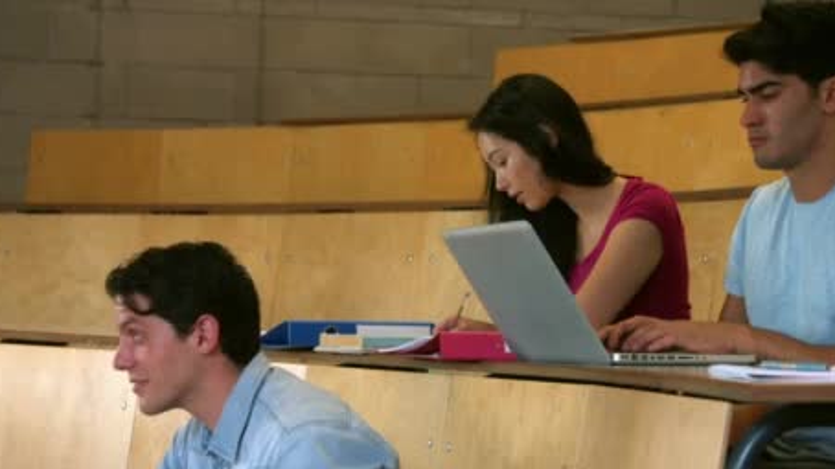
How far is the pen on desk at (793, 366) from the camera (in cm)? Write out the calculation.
Endpoints: (757, 364), (829, 368)
Real size ≈ 10.7 cm
Size in pixels = √((829 − 757)² + (368 − 364)²) = 72 px
Focal length ≈ 3800 px
Distance = focal length × real size / size in pixels = 3800 × 10.7 / 72 = 564.7 cm
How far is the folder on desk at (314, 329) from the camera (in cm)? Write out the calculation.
Endpoints: (260, 335), (430, 334)
Real size ≈ 30.1 cm
Size in pixels = √((430 − 260)² + (335 − 334)²) = 170 px
Distance = focal length × real size / size in pixels = 3800 × 30.1 / 170 = 672.8 cm
